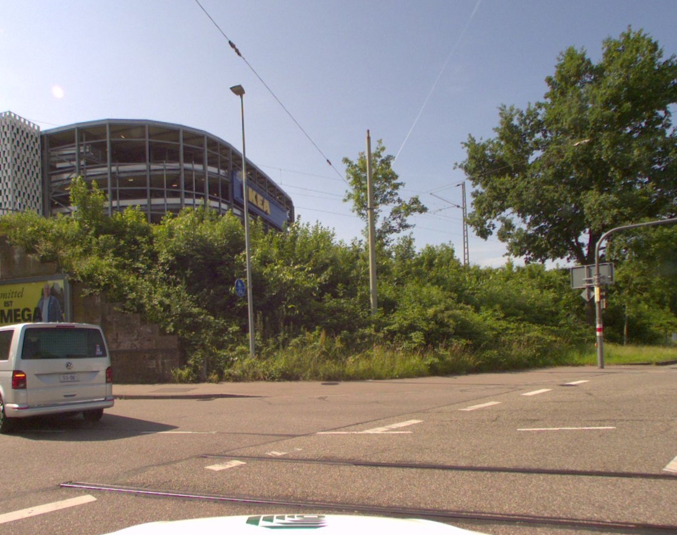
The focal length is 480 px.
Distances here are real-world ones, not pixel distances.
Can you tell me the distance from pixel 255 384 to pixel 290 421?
6750 mm

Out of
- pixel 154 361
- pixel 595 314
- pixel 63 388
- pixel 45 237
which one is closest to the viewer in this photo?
pixel 63 388

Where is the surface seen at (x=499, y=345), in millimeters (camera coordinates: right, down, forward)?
(6114, 3061, 19494)

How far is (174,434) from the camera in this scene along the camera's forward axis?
7393 millimetres

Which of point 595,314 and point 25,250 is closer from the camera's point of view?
point 25,250

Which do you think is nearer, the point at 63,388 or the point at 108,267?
the point at 63,388

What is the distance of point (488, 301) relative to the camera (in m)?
26.2

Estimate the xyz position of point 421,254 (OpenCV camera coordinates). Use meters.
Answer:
(5.30, -0.70, 33.60)

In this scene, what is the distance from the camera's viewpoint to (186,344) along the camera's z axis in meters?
16.9

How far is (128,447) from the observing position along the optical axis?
6.45 metres

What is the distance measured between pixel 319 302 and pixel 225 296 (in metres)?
4.46

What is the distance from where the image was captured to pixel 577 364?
2207cm

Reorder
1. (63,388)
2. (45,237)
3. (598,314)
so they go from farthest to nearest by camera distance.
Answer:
(598,314), (45,237), (63,388)

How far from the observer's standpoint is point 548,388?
13242mm

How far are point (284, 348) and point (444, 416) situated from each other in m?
9.66

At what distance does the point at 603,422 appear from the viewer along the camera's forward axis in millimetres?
8024

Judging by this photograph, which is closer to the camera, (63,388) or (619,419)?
(63,388)

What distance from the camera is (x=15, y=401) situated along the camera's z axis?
7.12 meters

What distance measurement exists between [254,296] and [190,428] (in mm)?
11325

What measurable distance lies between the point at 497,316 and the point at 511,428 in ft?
58.5

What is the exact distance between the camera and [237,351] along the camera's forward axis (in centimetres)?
1724

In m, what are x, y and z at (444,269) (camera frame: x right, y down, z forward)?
(6.64, 0.26, 32.58)

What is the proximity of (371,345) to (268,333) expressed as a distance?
152 inches
